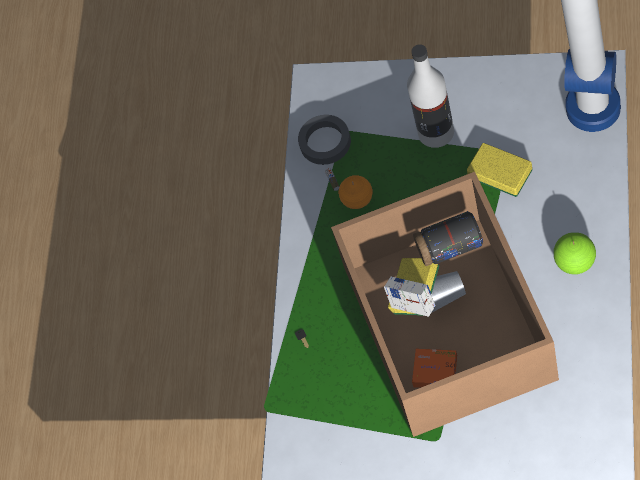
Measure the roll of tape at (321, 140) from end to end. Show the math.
Actual size ≈ 11.0 cm
Opposite edges: (298, 140), (350, 140)
Size in the image = 350 − 298 = 52 px
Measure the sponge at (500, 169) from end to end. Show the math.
Actual size ≈ 11.8 cm
Opposite edges: (473, 158), (526, 180)
Size in the image = √((526 − 473)² + (180 − 158)²) = 57 px
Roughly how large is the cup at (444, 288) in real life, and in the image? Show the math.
Actual size ≈ 6.5 cm
Opposite edges: (432, 295), (461, 280)
Size in the image = √((461 − 432)² + (295 − 280)²) = 33 px
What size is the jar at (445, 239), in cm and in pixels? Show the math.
Actual size ≈ 12.4 cm
Opposite edges: (418, 250), (478, 227)
Size in the image = √((478 − 418)² + (250 − 227)²) = 64 px
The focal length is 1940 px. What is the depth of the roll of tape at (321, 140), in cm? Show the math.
Depth = focal length × actual size / size in the image = 1940 × 11.0 / 52 = 410.4 cm
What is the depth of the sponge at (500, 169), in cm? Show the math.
Depth = focal length × actual size / size in the image = 1940 × 11.8 / 57 = 401.6 cm
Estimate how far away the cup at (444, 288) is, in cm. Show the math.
Depth = focal length × actual size / size in the image = 1940 × 6.5 / 33 = 382.1 cm
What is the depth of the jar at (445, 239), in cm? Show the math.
Depth = focal length × actual size / size in the image = 1940 × 12.4 / 64 = 375.9 cm
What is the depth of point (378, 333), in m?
3.64
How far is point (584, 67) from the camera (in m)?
3.77
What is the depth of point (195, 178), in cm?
494.0
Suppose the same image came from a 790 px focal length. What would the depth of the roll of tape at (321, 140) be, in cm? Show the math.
Depth = focal length × actual size / size in the image = 790 × 11.0 / 52 = 167.1 cm
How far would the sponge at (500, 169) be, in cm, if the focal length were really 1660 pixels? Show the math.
Depth = focal length × actual size / size in the image = 1660 × 11.8 / 57 = 343.6 cm
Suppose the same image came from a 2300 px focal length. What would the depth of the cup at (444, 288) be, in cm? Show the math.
Depth = focal length × actual size / size in the image = 2300 × 6.5 / 33 = 453.0 cm
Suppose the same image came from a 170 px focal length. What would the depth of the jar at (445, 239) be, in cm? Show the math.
Depth = focal length × actual size / size in the image = 170 × 12.4 / 64 = 32.9 cm
